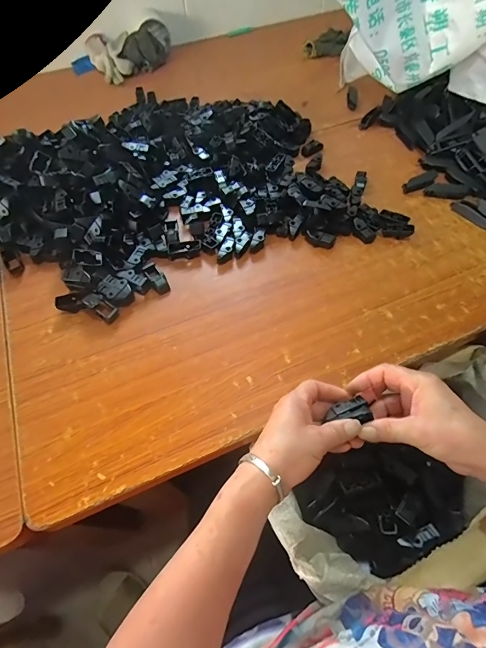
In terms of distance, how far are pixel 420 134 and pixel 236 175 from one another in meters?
0.36

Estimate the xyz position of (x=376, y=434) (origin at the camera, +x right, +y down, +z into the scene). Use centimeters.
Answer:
(13.5, 11.2, 36.2)

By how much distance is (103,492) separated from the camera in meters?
0.39

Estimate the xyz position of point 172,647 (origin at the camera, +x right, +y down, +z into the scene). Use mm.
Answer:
(-50, 226, 251)

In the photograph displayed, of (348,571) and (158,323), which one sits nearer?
(348,571)

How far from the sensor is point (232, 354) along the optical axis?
1.546 ft

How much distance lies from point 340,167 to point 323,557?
2.026ft

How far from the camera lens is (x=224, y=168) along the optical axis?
2.040ft

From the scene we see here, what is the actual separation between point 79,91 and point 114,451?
2.721 ft

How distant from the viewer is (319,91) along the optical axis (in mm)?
820

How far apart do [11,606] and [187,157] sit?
0.70 meters

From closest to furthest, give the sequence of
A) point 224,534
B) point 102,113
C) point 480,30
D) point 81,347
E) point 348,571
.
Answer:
1. point 224,534
2. point 348,571
3. point 81,347
4. point 480,30
5. point 102,113

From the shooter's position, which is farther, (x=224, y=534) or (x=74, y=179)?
(x=74, y=179)

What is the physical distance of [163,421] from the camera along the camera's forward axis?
16.82 inches

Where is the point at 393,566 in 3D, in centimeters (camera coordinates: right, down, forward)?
(18.3, 29.5, 43.8)

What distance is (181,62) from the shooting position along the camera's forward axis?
87.4 cm

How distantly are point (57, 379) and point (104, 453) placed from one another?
12.2 cm

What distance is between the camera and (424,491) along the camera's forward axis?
45.3 centimetres

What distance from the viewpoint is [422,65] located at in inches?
23.78

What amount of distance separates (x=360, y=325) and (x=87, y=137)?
1.784 ft

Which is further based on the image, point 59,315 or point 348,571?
point 59,315

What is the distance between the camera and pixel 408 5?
0.56m

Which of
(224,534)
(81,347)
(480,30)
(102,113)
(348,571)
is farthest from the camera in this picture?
(102,113)
